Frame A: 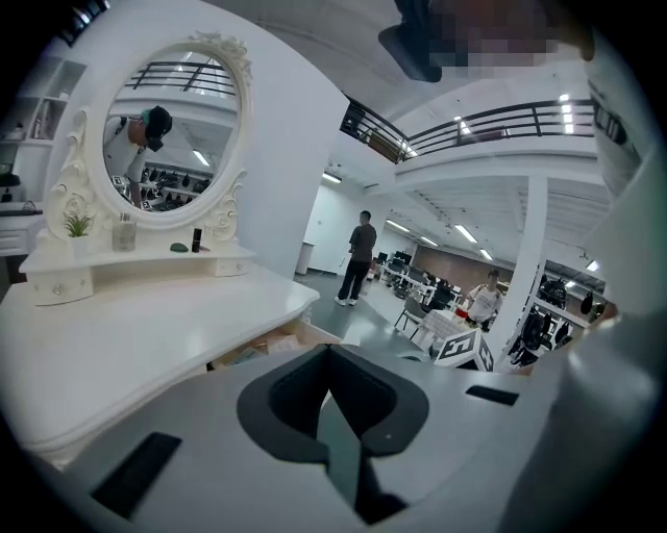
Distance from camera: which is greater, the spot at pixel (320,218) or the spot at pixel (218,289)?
the spot at pixel (320,218)
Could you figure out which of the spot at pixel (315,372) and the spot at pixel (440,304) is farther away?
the spot at pixel (440,304)
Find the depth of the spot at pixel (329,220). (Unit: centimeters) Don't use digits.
three hundred seventy-seven centimetres
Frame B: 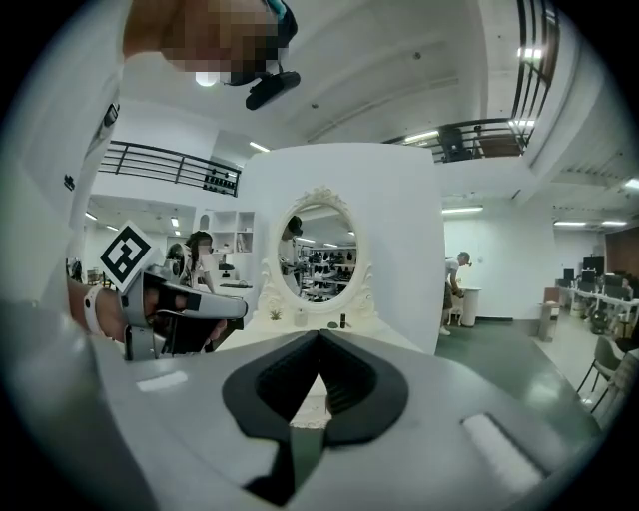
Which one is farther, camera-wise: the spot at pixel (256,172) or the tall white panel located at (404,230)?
the spot at pixel (256,172)
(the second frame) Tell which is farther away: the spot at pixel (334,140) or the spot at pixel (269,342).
the spot at pixel (334,140)
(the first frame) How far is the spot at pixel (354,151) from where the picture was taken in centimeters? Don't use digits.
two hundred thirty-five centimetres
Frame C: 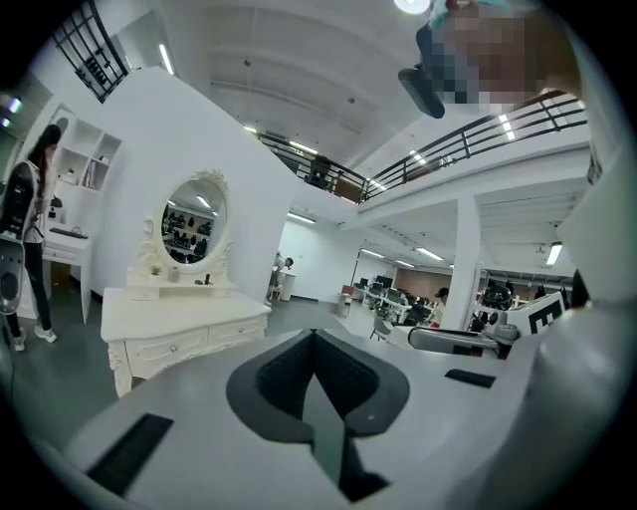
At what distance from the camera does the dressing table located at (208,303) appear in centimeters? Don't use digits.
eighty centimetres
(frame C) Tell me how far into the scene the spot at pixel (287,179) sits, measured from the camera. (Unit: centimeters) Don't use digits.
one hundred forty-nine centimetres
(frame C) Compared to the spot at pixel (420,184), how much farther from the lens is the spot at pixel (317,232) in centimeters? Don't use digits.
two hundred sixty-two centimetres
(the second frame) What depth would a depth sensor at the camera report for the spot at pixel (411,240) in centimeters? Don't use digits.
ninety centimetres
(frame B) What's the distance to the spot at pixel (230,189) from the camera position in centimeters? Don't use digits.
three hundred fifty-three centimetres
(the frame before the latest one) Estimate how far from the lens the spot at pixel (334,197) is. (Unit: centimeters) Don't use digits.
eighty centimetres
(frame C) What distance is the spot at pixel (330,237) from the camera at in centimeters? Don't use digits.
four hundred sixty centimetres
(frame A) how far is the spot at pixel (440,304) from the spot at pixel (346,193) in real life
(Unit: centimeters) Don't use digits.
three hundred fifty-one centimetres
